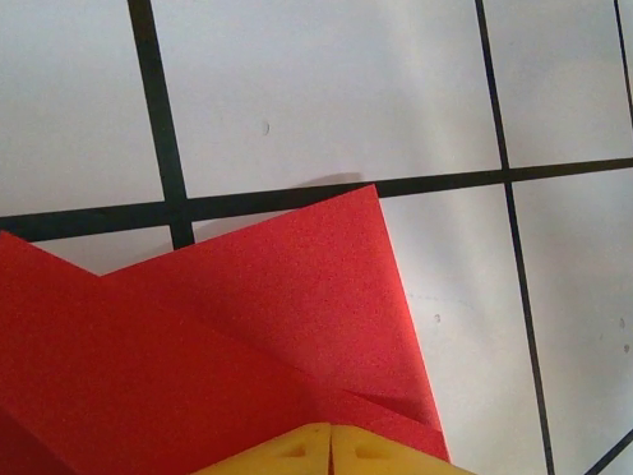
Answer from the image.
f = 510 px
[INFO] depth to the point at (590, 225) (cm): 17.5
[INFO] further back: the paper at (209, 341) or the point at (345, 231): point at (345, 231)
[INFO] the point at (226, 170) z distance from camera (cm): 9.1
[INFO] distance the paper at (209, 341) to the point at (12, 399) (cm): 2.8
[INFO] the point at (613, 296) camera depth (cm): 18.1
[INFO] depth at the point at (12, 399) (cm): 6.3
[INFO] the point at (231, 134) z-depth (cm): 9.3
